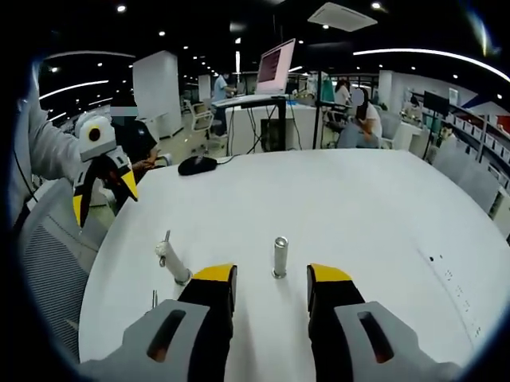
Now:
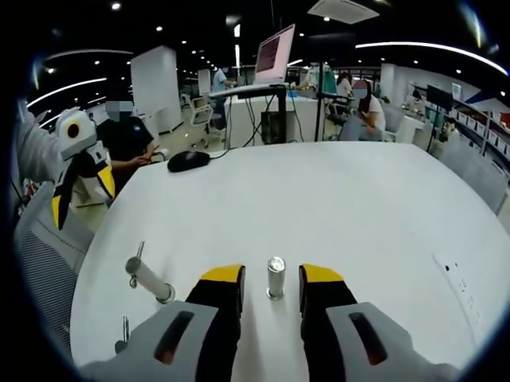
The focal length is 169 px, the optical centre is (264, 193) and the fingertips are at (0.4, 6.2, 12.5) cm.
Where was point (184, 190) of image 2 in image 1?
[195, 192]
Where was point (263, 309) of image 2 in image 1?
[265, 292]
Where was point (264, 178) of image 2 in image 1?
[268, 182]
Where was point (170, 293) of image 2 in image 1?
[188, 276]
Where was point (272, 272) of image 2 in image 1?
[278, 248]
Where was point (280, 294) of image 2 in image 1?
[284, 273]
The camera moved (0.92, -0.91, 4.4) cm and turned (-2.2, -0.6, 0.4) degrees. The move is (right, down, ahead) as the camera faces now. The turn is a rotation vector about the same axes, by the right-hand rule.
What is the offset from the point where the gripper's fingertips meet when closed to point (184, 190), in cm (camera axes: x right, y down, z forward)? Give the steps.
Match in image 1: (195, 192)
Lens distortion: too large to triangulate
Estimated depth ~ 30.1 cm
Right of the camera ~ -15.5 cm
Down from the camera ~ -0.5 cm
Offset = (right, down, depth) - fingertips = (-15.5, -0.5, 30.1) - (0.4, 6.2, 12.5) = (-15.9, -6.7, 17.6) cm
Would the fingertips close on that exact spot? no
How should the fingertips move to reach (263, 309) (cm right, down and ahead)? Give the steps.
Match in image 1: (265, 292)
Lens distortion: too large to triangulate
Estimated depth ~ 13.5 cm
Right of the camera ~ -0.1 cm
Down from the camera ~ 11.2 cm
Offset = (right, down, depth) - fingertips = (-0.1, 11.2, 13.5) - (0.4, 6.2, 12.5) = (-0.5, 5.0, 1.0) cm
Would the fingertips close on that exact spot? no
